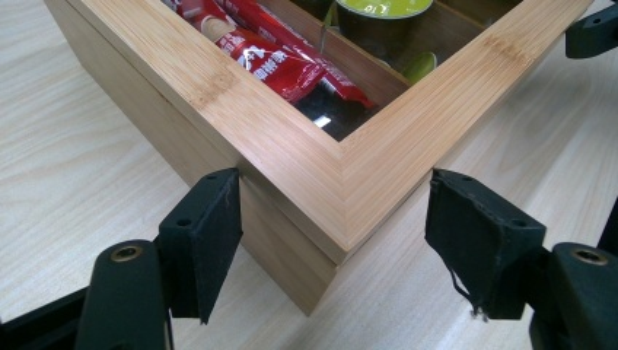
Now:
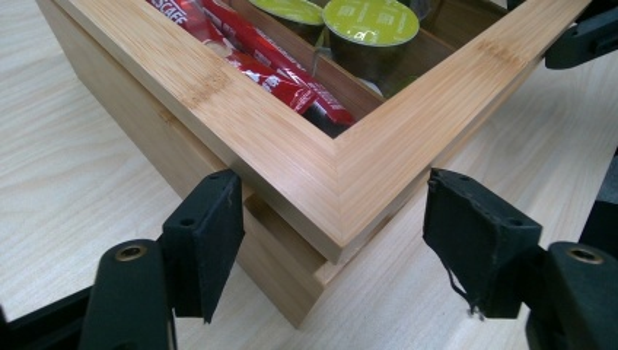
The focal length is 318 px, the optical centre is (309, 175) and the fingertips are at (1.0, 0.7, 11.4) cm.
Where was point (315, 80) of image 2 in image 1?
[323, 57]
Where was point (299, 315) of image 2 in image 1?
[311, 303]
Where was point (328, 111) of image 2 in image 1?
[338, 88]
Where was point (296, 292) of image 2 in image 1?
[308, 279]
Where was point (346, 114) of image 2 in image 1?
[356, 91]
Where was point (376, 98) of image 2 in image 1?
[390, 74]
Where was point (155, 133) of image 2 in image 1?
[159, 118]
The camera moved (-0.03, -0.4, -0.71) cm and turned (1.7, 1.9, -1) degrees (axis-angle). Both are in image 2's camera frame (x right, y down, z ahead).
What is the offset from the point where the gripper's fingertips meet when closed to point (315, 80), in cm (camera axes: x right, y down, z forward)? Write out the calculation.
Same point in image 1: (323, 57)
Lens distortion: small, but the point shifts too little to triangulate reliably
Depth by eye ≈ 15.3 cm
Right of the camera = (x - centre x) * depth / focal length = (315 - 309) * 15.3 / 318 = 0.3 cm
Down from the camera = (y - centre y) * depth / focal length = (80 - 175) * 15.3 / 318 = -4.6 cm
From the fingertips = (right, down, depth) - fingertips = (0.3, -4.6, 15.3) - (1.0, 0.7, 11.4) = (-0.7, -5.3, 3.9) cm
Between the fingers? no
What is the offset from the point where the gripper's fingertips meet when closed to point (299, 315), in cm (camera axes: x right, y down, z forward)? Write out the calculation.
Same point in image 1: (311, 303)
Lens distortion: small
With the camera's turn undone = (311, 303) rotated by (-1.7, -1.9, 1) degrees = (298, 314)
Parallax in x = 298 - 299 = -1 px, too small to triangulate
Depth by eye ≈ 13.3 cm
Right of the camera = (x - centre x) * depth / focal length = (299 - 309) * 13.3 / 318 = -0.4 cm
Down from the camera = (y - centre y) * depth / focal length = (315 - 175) * 13.3 / 318 = 5.9 cm
From the fingertips = (right, down, depth) - fingertips = (-0.4, 5.9, 13.3) - (1.0, 0.7, 11.4) = (-1.4, 5.2, 1.9) cm
Between the fingers? no
